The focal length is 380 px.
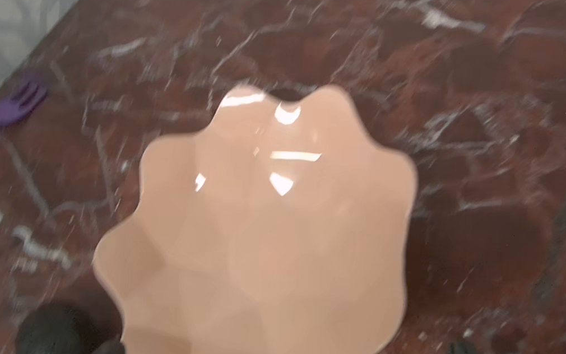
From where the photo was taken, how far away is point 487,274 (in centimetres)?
28.5

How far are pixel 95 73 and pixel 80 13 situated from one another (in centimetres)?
20.2

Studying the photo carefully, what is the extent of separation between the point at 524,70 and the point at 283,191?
0.252m

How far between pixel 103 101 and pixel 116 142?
0.090 metres

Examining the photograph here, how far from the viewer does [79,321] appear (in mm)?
323

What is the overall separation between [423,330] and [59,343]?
0.276m

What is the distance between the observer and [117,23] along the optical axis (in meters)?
0.623

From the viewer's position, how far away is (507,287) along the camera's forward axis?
0.277m

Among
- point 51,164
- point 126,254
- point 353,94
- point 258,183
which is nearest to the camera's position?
point 126,254

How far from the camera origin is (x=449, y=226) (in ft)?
1.008

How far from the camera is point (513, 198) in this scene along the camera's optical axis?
0.994 feet

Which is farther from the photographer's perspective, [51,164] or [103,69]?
[103,69]

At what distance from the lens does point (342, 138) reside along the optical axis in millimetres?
326

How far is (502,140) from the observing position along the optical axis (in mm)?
327

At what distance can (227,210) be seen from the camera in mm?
366

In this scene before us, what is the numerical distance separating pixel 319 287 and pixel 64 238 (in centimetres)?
30.0

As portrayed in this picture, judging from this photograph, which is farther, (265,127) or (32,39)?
(32,39)

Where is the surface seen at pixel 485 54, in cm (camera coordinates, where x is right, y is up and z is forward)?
(20.3, 11.7, 37.3)

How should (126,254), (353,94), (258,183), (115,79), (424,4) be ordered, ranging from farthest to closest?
(115,79) > (424,4) > (353,94) > (258,183) > (126,254)

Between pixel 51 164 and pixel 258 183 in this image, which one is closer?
pixel 258 183

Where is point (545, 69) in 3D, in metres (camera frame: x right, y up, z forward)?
(0.244, 0.094, 0.346)

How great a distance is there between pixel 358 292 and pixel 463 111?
19.4 centimetres

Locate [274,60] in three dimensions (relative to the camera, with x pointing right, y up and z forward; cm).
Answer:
(-1.1, 13.7, 46.3)
